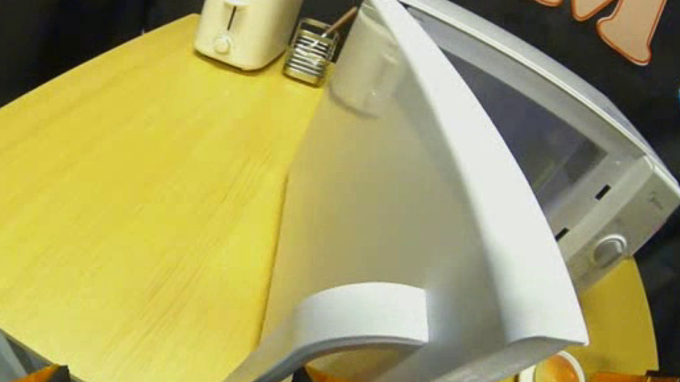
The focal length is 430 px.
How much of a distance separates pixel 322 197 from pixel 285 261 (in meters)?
0.074

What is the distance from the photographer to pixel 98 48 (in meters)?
0.716

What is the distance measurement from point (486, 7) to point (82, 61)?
79.6 centimetres

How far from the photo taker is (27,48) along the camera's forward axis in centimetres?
47.1

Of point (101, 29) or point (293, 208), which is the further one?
point (101, 29)

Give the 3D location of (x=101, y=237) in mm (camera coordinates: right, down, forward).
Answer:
(-191, 44, 301)

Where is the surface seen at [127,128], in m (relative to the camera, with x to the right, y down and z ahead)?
(-0.228, -0.081, 0.415)

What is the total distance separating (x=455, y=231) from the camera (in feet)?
0.426

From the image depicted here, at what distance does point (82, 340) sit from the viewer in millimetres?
232

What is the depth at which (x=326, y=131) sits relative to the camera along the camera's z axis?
35.2 centimetres

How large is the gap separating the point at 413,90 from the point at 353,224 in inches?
3.21

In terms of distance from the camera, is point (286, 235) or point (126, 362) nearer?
point (126, 362)

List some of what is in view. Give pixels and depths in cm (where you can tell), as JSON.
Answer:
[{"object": "cream toaster", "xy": [249, 19], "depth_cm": 56.9}, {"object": "small wire rack", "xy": [312, 50]}]

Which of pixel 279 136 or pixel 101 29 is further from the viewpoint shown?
pixel 101 29

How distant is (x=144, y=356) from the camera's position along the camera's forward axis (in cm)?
24.8

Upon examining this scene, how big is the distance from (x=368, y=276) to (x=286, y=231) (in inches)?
7.70

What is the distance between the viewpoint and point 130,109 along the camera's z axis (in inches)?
17.45

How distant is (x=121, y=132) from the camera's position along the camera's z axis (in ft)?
1.328
